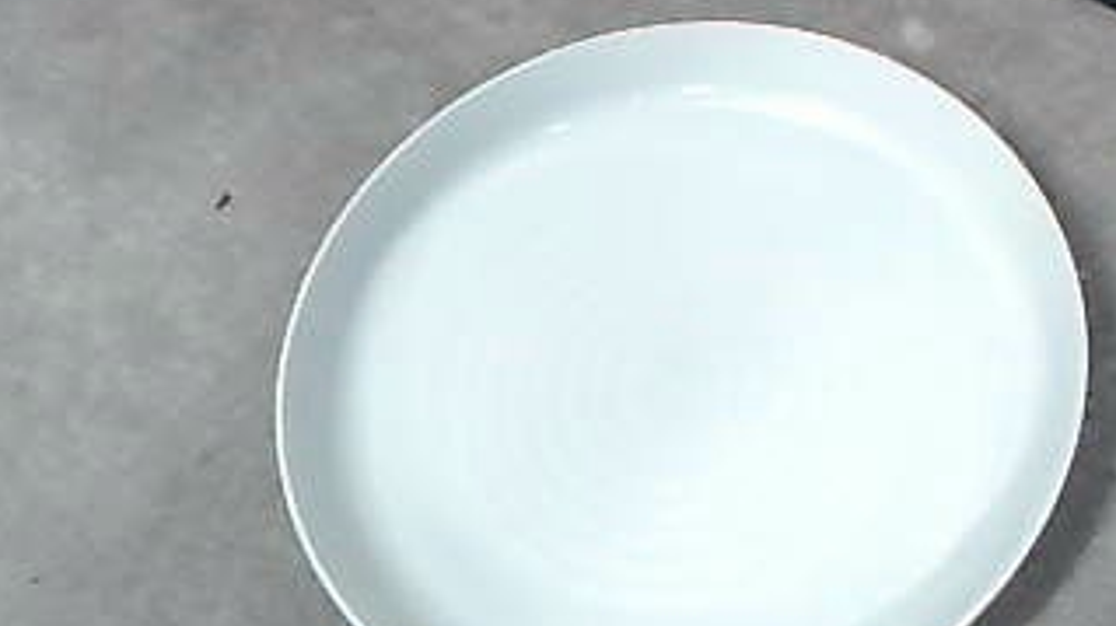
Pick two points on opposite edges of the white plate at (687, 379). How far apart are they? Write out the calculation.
True size ≈ 18.4 cm
Edge pixels: (278, 386), (1086, 386)
Apparent size = 1086 - 278 = 808 px
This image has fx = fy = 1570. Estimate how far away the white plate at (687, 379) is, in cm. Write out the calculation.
Distance = focal length × true size / apparent size = 1570 × 18.4 / 808 = 35.8 cm
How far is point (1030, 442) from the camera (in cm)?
34.0
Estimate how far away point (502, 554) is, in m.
0.359
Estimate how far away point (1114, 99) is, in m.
0.382
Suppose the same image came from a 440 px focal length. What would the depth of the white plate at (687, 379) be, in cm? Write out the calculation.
Distance = focal length × true size / apparent size = 440 × 18.4 / 808 = 10.0 cm
